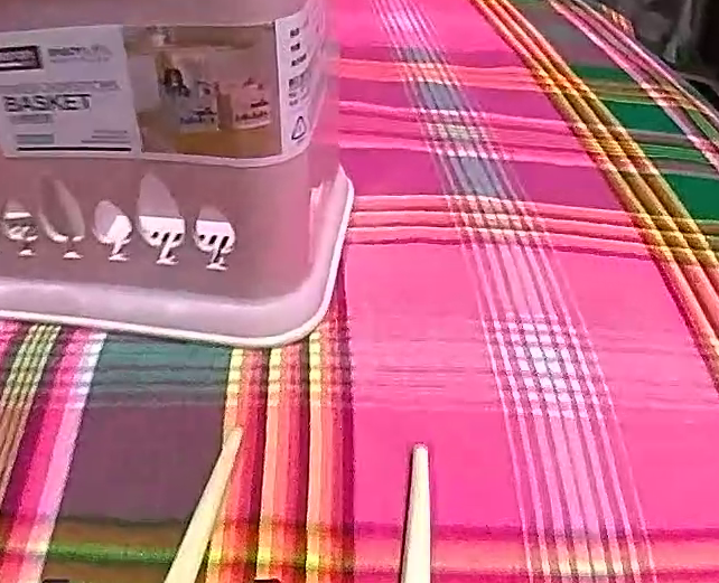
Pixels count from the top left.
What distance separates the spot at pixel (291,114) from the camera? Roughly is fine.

15 centimeters

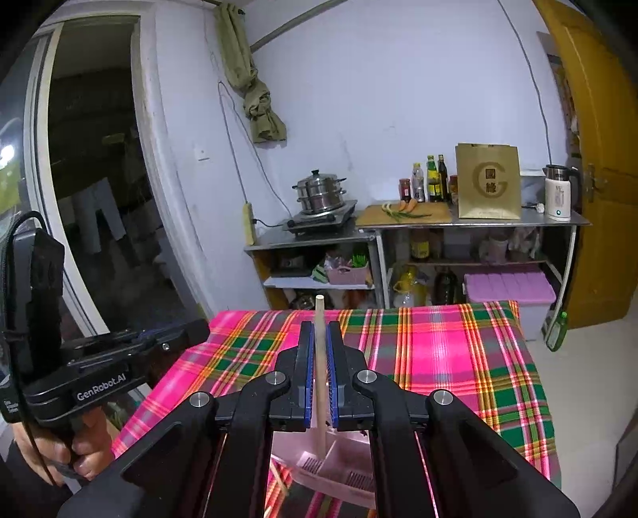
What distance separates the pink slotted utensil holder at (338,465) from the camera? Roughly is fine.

20 centimeters

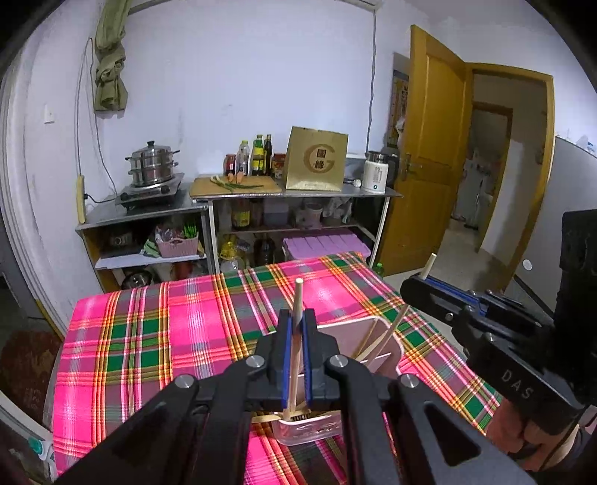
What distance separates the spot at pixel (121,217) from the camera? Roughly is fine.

83 centimeters

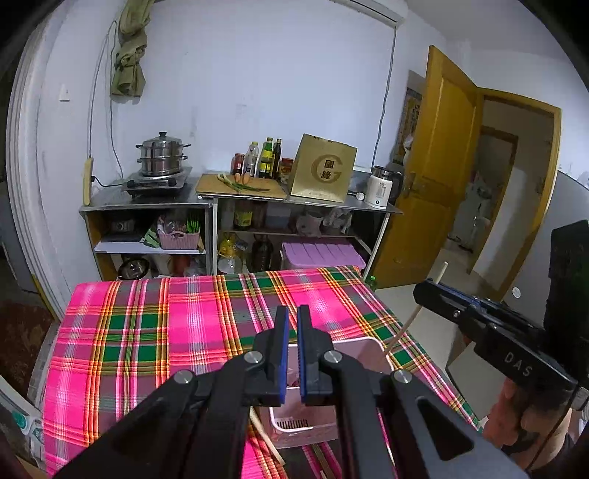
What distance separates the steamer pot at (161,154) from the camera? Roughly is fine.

91 centimeters

